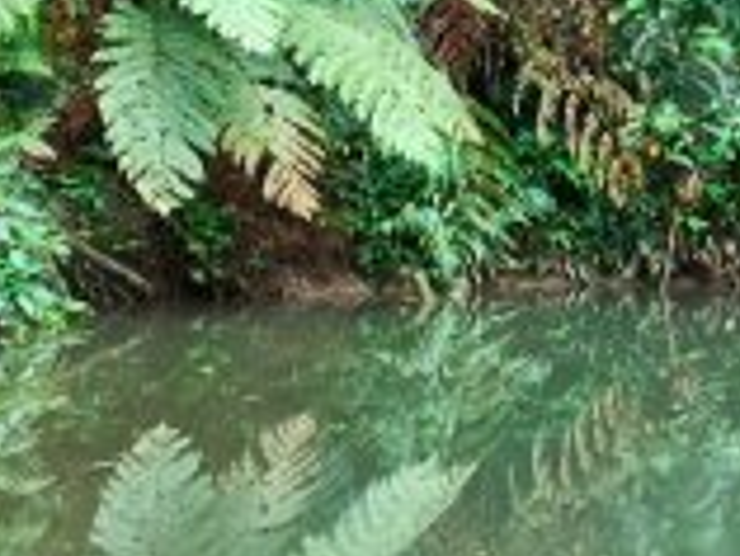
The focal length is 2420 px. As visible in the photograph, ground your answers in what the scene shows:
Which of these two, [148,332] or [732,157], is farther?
[732,157]

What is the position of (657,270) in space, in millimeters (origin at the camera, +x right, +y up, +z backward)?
(1322, 32, -11095)

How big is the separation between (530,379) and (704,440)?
1231 millimetres

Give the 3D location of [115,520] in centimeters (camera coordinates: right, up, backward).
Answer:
(-58, -55, -557)

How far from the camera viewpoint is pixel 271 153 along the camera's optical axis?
982 cm

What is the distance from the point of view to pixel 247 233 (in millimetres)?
10124

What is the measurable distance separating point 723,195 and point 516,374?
10.6ft

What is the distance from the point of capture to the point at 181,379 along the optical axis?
7.80 m

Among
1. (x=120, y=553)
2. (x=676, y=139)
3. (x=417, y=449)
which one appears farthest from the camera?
(x=676, y=139)

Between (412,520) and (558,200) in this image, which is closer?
(412,520)

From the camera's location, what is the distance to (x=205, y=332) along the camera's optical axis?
899 cm

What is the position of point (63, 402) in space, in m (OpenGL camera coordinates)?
(-0.90, -0.37, -7.18)

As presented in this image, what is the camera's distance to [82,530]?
215 inches

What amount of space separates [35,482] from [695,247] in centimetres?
576

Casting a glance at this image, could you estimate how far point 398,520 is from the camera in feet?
18.9

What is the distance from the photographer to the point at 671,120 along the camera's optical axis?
11.0m

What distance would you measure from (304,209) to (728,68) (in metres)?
2.77

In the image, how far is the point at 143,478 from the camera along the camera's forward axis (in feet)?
20.0

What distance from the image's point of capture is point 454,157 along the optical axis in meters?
10.3

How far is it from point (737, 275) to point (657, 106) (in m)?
0.87

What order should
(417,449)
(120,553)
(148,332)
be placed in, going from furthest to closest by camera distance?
(148,332) → (417,449) → (120,553)

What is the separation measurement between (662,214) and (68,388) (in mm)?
4333

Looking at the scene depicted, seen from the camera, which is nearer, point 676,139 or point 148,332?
point 148,332
